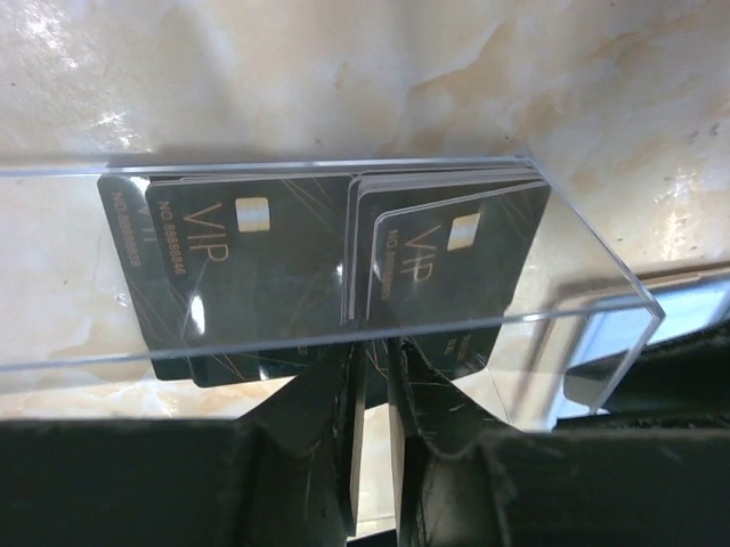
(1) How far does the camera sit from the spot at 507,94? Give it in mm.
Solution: 130 mm.
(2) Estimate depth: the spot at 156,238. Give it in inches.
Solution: 5.3 in.
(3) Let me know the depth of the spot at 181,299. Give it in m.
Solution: 0.148 m.
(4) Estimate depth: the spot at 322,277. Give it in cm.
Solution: 14.0 cm.
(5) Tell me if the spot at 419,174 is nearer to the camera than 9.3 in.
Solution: Yes.
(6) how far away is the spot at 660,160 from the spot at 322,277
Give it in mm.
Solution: 113 mm.
